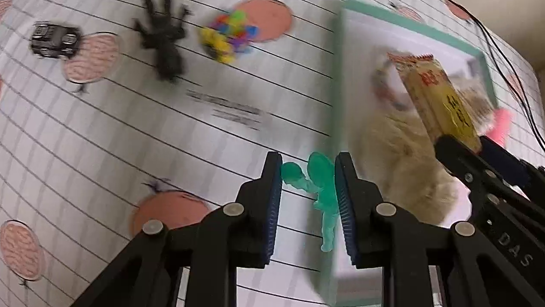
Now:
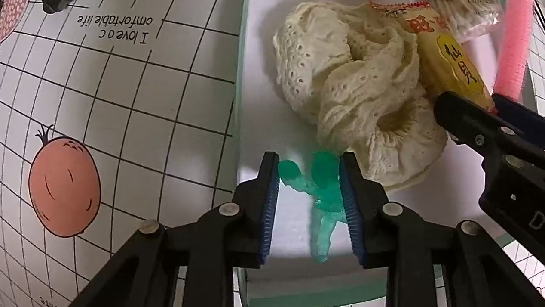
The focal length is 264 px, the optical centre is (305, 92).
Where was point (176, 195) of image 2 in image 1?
[281, 240]
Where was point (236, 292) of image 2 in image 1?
[312, 304]
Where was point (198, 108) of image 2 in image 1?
hidden
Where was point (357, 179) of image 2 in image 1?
on the gripper
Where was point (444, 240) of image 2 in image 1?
on the gripper
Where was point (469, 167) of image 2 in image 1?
hidden
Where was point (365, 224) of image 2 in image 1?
on the gripper
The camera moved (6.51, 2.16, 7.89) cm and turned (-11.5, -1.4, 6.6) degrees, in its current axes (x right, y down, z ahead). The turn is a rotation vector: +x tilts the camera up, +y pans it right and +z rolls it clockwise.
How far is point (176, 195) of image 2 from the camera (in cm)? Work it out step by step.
In image 1: (281, 240)
Lens distortion: too large to triangulate
Depth by eye ≈ 12.0 cm
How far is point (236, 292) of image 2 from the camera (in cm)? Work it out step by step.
In image 1: (312, 304)
Lens distortion: too large to triangulate
Depth by eye ≈ 11.1 cm
